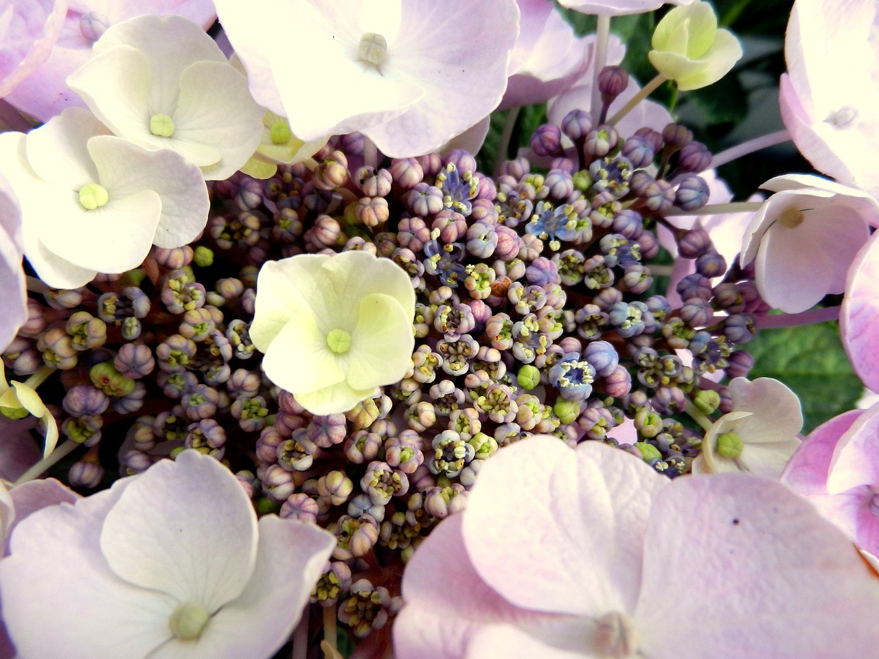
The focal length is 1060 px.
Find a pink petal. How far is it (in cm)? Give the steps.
Pixel: (564, 524)
Edge pixels: (465, 518), (641, 530)
Size in pixels = sqrt((641 - 465)^2 + (530 - 518)^2) = 176 px
Real size: about 1.9 cm
Distance = focal length * real size / size in pixels = 1060 * 1.9 / 176 = 11.4 cm
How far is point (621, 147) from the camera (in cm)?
14.6
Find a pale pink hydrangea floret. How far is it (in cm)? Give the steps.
Pixel: (754, 430)
Edge pixels: (714, 473), (791, 391)
Size in pixels = sqrt((791 - 714)^2 + (473 - 391)^2) = 112 px
Real size: about 1.5 cm
Distance = focal length * real size / size in pixels = 1060 * 1.5 / 112 = 14.2 cm
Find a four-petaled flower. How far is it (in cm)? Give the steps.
Pixel: (333, 327)
Edge pixels: (250, 334), (412, 318)
Size in pixels = sqrt((412 - 250)^2 + (334 - 318)^2) = 163 px
Real size: about 1.8 cm
Distance = focal length * real size / size in pixels = 1060 * 1.8 / 163 = 11.7 cm
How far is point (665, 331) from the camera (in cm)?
13.7
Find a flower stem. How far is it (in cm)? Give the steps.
Pixel: (599, 60)
Edge pixels: (594, 116), (604, 16)
Size in pixels = sqrt((604 - 594)^2 + (116 - 16)^2) = 100 px
Real size: about 1.4 cm
Distance = focal length * real size / size in pixels = 1060 * 1.4 / 100 = 14.8 cm
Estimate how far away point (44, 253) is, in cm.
11.9
